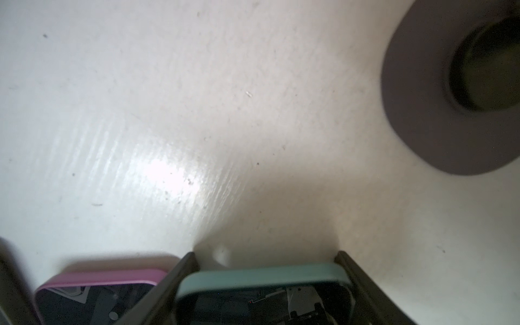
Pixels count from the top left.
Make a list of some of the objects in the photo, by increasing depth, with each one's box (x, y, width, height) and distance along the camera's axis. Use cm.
1. gray round object: [381, 0, 139, 175], 8.1 cm
2. pink phone case: [34, 269, 132, 56], 8.9 cm

